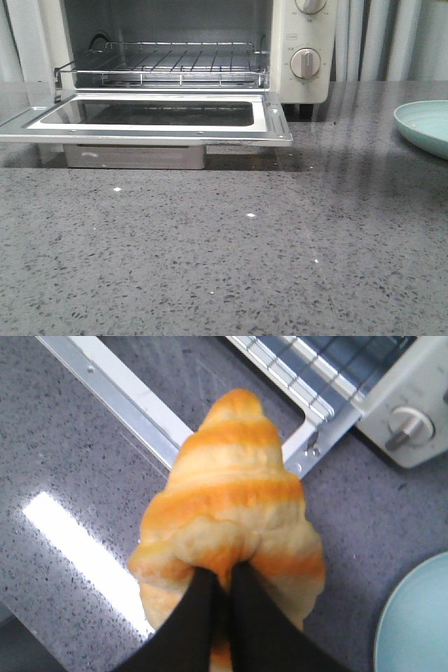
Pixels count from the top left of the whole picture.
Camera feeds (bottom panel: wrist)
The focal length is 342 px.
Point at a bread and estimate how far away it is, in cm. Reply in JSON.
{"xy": [234, 512], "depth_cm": 11.6}
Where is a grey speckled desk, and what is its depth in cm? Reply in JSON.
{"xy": [63, 469], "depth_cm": 32.5}
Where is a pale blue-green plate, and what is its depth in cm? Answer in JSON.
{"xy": [420, 623], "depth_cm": 31.8}
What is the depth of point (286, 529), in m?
0.12
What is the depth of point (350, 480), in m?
0.35
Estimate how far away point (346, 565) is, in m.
0.33
